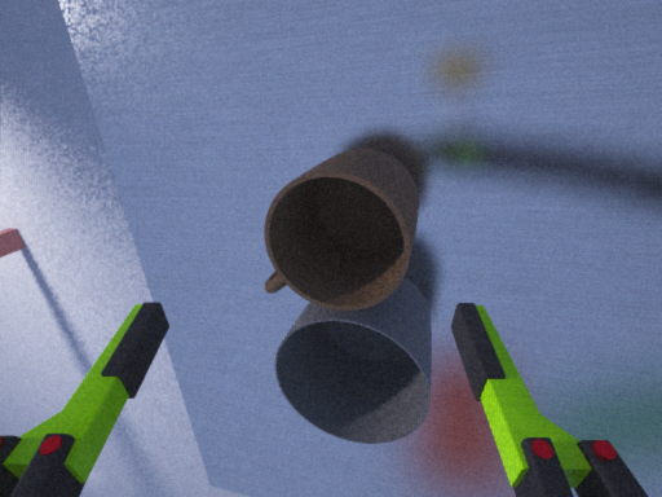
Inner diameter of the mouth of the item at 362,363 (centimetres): 11.3 centimetres
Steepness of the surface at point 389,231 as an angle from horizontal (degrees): 0 deg
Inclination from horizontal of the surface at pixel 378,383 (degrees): 86 deg
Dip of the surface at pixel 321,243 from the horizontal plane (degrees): 88 deg
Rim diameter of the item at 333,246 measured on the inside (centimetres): 8.6 centimetres
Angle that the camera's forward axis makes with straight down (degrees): 30 deg
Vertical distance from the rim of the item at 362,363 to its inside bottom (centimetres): 8.9 centimetres
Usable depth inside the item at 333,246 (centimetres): 8.6 centimetres
